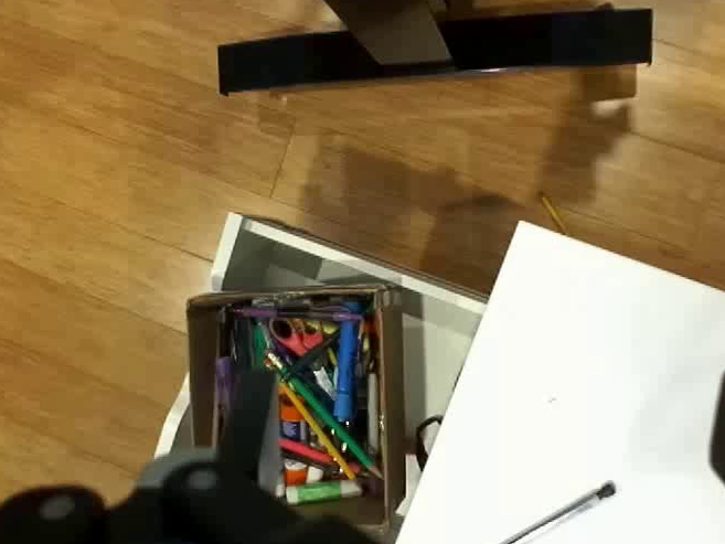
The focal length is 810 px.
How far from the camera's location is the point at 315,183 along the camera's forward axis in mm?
1338

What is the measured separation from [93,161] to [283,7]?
42.4 centimetres

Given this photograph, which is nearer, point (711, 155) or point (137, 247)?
point (711, 155)

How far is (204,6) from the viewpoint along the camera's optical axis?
1371 millimetres

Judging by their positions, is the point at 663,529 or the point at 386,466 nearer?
the point at 663,529

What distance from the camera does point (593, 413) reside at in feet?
1.782

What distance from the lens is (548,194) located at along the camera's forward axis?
1260mm

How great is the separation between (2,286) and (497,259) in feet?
2.924

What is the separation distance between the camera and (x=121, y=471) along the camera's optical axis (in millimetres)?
1431

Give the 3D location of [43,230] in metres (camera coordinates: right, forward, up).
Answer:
(-0.573, 1.446, 0.075)

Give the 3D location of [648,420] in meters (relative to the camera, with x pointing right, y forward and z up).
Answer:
(0.188, 0.535, -0.099)

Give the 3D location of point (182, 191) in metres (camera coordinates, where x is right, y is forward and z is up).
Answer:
(-0.308, 1.386, 0.137)

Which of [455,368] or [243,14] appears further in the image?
[243,14]

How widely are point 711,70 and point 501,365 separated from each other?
0.850 meters

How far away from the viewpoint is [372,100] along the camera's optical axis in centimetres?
131.5

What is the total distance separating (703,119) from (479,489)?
85.7 centimetres

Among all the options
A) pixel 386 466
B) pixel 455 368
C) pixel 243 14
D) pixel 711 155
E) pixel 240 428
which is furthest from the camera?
pixel 243 14

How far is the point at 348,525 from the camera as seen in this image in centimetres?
9.7

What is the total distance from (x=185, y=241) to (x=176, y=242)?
19 millimetres

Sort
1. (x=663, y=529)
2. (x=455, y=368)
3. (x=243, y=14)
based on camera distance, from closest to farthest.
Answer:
(x=663, y=529), (x=455, y=368), (x=243, y=14)

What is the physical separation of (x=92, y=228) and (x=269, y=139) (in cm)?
36.1

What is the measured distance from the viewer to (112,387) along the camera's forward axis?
4.682 feet

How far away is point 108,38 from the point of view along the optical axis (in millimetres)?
1409
